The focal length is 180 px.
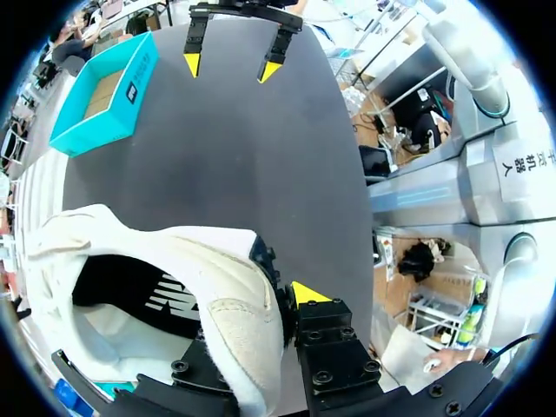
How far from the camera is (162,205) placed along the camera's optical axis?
0.36m

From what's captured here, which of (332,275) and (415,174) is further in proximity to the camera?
(415,174)

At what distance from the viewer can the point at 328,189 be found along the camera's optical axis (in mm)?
456

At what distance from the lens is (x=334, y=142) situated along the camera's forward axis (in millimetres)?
475

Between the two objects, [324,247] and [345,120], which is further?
[345,120]

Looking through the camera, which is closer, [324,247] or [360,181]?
[324,247]

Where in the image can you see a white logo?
[165, 300]

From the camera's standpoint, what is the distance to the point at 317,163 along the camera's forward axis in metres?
0.46

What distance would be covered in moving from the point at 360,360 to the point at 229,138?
18.08 inches

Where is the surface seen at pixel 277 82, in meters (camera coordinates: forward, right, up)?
(0.456, 0.004, 0.397)

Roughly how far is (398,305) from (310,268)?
1.67m

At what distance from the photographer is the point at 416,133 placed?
1.39 m

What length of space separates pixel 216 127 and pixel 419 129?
196.3 centimetres

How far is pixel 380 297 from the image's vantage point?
4.288ft

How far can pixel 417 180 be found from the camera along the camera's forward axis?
1.826 ft

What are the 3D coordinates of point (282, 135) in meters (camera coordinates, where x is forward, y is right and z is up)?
(0.442, 0.016, 0.199)

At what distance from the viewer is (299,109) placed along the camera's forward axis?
46.1 centimetres

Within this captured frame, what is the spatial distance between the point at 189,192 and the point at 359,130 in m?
1.59
